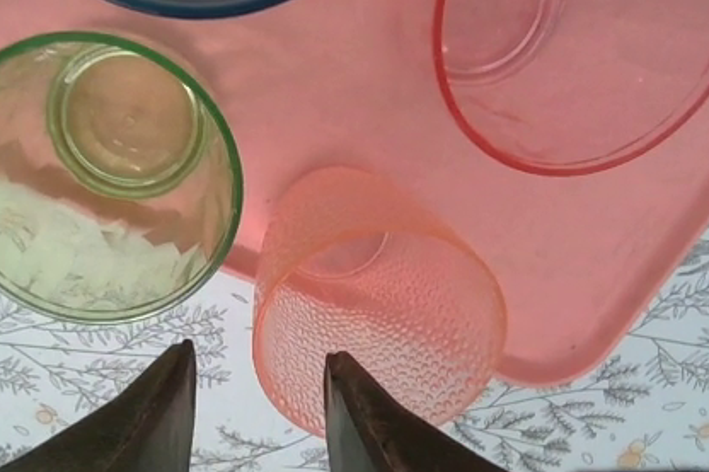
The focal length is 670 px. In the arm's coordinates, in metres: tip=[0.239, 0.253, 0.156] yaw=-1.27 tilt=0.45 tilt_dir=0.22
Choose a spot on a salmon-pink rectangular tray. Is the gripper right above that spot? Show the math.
Salmon-pink rectangular tray: at (319, 79)
Where the gripper would land: (251, 183)
Error right in the picture ≈ 0.027 m
Error up in the picture ≈ 0.042 m
Picture right, in the arm's axes = (cos(yaw), sin(yaw)) = (cos(-1.27), sin(-1.27)) = (0.296, -0.955)
Picture up, in the arm's axes = (-sin(yaw), cos(yaw)) = (0.955, 0.296)
Move = error right · picture right + error up · picture up = 0.027 · (0.296, -0.955) + 0.042 · (0.955, 0.296) = (0.048, -0.013) m
Goal = tip + move = (0.239, 0.253) + (0.048, -0.013) = (0.287, 0.240) m
Distance to move = √(0.048² + (-0.013)²) = 0.050 m
Lined up (within 0.02 m)? 0.050 ≥ 0.02, so no
